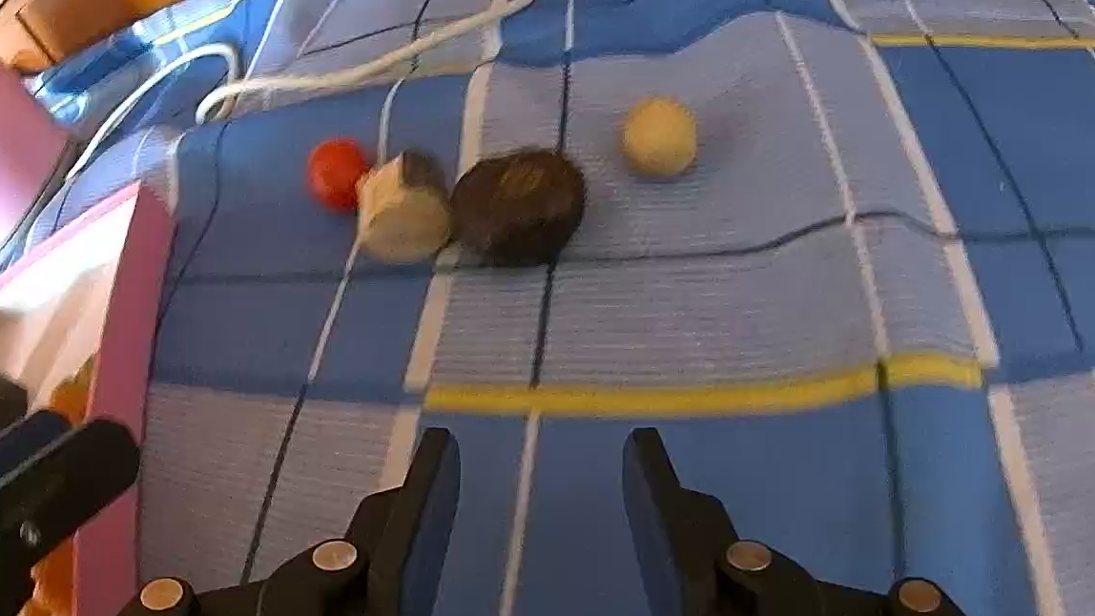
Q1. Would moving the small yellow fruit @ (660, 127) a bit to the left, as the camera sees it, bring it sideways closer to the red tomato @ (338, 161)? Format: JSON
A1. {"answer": "yes"}

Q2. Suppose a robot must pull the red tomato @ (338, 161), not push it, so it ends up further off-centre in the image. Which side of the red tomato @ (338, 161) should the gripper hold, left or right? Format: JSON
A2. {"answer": "left"}

